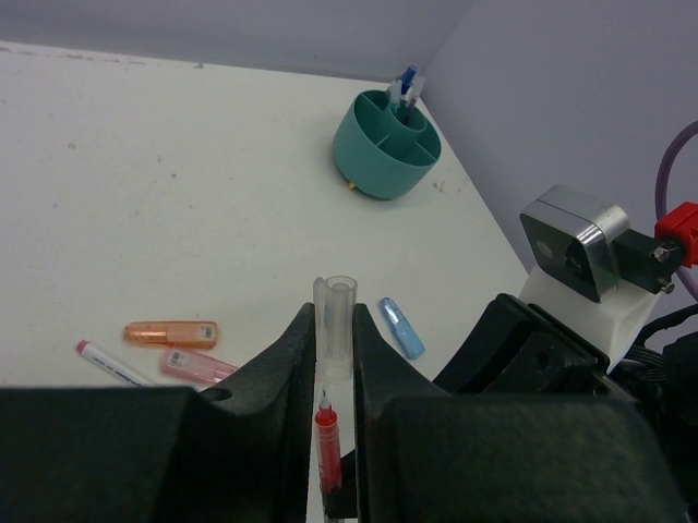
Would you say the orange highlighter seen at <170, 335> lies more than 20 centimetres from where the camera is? Yep.
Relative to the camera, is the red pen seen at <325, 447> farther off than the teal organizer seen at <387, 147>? Nope.
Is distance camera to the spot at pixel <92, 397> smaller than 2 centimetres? Nope.
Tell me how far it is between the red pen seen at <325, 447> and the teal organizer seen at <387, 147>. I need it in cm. My estimate is 49.7 centimetres.
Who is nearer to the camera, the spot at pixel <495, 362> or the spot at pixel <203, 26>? Closer: the spot at pixel <495, 362>
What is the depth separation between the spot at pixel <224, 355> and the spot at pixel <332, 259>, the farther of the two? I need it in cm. It's 12.6 centimetres farther away.
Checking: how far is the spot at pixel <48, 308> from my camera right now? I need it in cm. Approximately 38.1 centimetres.
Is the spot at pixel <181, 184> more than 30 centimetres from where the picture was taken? Yep.
